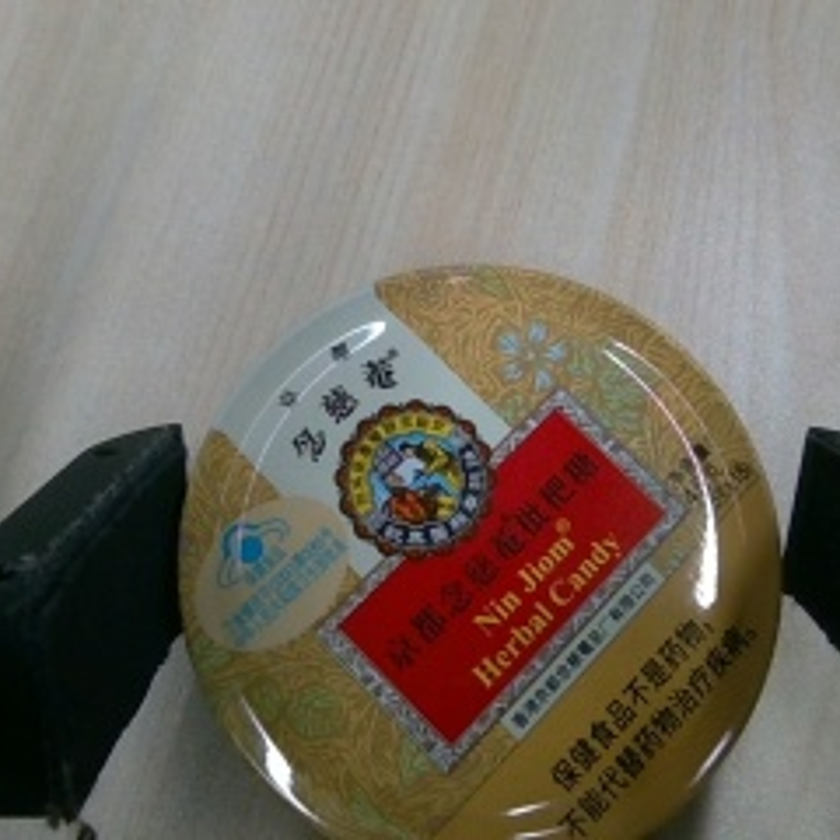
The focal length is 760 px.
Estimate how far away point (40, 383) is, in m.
0.12
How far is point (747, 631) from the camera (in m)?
0.09
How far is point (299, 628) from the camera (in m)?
0.09
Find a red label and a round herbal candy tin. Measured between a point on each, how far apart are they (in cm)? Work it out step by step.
Red label: pixel (453, 628), depth ≈ 8.6 cm
Round herbal candy tin: pixel (481, 530), depth ≈ 8.8 cm
Gap across the image ≈ 1.1 cm
Depth gap = 8.8 - 8.6 = 0.2 cm
Distance = sqrt(gap across the image^2 + depth gap^2) = sqrt(1.1^2 + 0.2^2) = 1.1 cm
